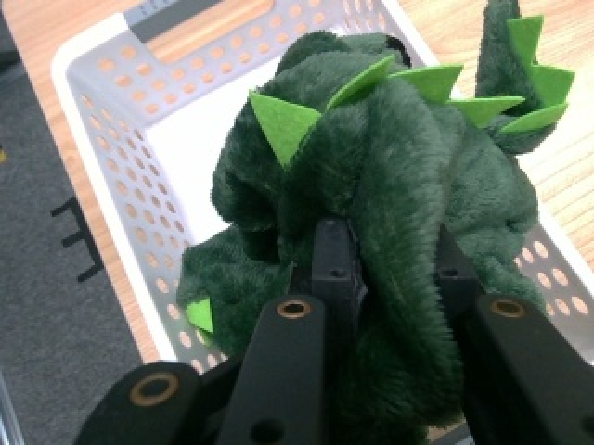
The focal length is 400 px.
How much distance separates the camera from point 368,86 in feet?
0.296

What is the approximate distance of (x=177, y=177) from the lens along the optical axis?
0.912ft

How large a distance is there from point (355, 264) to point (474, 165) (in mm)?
44

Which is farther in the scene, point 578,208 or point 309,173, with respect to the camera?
point 578,208

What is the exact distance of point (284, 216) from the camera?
0.337 feet

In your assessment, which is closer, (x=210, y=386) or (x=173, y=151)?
(x=210, y=386)

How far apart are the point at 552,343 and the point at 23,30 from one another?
0.410 metres

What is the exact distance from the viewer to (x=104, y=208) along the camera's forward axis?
7.81 inches

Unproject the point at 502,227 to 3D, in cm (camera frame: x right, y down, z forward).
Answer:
(5.5, 0.1, 10.3)

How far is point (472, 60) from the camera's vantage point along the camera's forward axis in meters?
0.259

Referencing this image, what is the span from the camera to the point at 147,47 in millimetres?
235

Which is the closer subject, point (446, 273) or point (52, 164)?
point (446, 273)

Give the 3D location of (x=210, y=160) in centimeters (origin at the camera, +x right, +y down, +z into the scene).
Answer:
(-5.7, -4.2, 27.6)

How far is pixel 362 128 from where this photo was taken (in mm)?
87

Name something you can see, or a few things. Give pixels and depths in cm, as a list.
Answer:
- plush toy (387, 186): 8.0 cm

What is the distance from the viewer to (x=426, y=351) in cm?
7.1

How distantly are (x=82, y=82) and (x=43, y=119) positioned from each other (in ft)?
3.257

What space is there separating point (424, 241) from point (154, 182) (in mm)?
216
